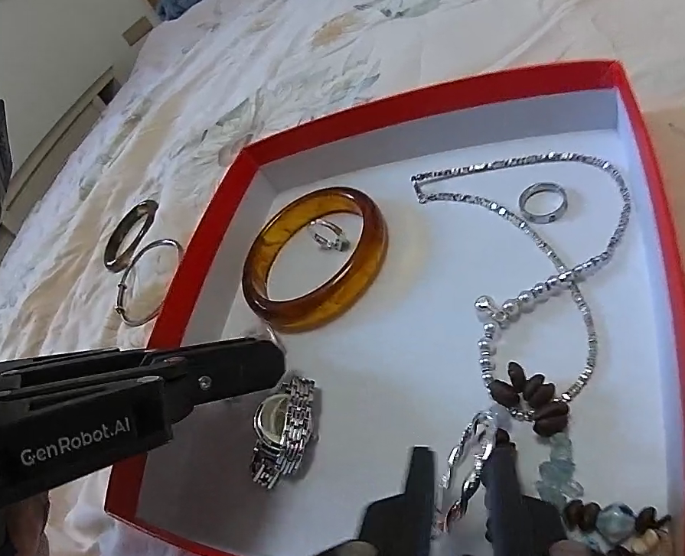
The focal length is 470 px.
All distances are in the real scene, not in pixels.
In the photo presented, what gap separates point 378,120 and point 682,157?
14.3 centimetres

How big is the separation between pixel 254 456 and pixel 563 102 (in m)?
0.201

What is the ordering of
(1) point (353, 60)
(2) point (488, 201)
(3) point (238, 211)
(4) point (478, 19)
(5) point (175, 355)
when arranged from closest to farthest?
(5) point (175, 355) < (2) point (488, 201) < (3) point (238, 211) < (4) point (478, 19) < (1) point (353, 60)

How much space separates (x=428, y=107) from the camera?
21.5 cm

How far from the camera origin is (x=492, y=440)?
0.131 meters

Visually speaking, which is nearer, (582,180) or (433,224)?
(582,180)

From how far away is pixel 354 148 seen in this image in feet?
0.806

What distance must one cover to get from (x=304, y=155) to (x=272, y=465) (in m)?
0.165

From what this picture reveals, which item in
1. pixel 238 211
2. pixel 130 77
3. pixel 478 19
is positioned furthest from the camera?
pixel 130 77

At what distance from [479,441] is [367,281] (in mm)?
89

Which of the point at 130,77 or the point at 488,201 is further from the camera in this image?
the point at 130,77

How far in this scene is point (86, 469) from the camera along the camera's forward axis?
95mm

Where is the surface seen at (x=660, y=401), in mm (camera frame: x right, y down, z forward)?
(93, 35, 112)

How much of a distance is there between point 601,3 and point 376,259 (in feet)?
0.789

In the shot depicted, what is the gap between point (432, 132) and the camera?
224 millimetres

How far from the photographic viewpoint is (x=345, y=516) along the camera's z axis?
146 millimetres

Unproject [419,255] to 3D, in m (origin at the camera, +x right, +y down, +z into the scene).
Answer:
(0.032, -0.009, 0.198)

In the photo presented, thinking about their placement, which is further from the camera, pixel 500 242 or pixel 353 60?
pixel 353 60

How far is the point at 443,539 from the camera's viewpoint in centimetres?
12.5

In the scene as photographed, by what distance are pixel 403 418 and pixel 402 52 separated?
11.19 inches

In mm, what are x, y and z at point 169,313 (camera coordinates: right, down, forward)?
(-83, 14, 214)

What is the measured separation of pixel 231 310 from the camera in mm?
241

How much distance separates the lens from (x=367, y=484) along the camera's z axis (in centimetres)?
15.0
